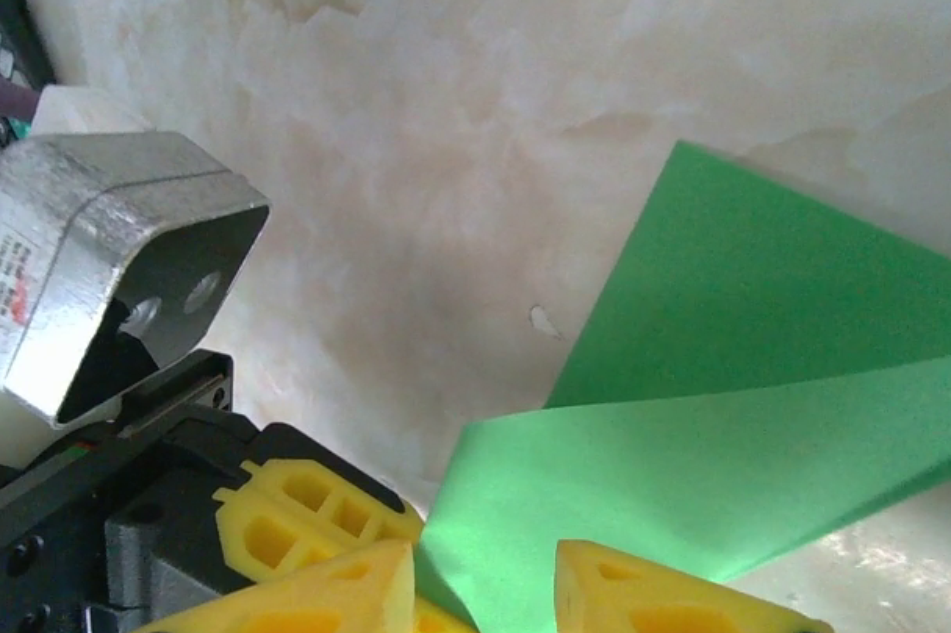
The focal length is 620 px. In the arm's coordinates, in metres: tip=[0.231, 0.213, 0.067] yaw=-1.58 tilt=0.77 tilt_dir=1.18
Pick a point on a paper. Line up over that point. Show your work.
Paper: at (732, 424)
Where the gripper would land: (610, 493)
Gap right in the picture ≈ 0.018 m
Gap up in the picture ≈ 0.015 m
Picture right, in the arm's axes = (cos(yaw), sin(yaw)) = (cos(-1.58), sin(-1.58)) = (-0.009, -1.000)
Picture up, in the arm's axes = (-sin(yaw), cos(yaw)) = (1.000, -0.009)
Move = gap right × picture right + gap up × picture up = 0.018 × (-0.009, -1.000) + 0.015 × (1.000, -0.009) = (0.015, -0.018) m
New position = tip + move = (0.231, 0.213) + (0.015, -0.018) = (0.246, 0.195) m
Distance to move = √(0.015² + (-0.018)²) = 0.023 m
Lined up already (within 0.02 m)? 0.023 ≥ 0.02, so no
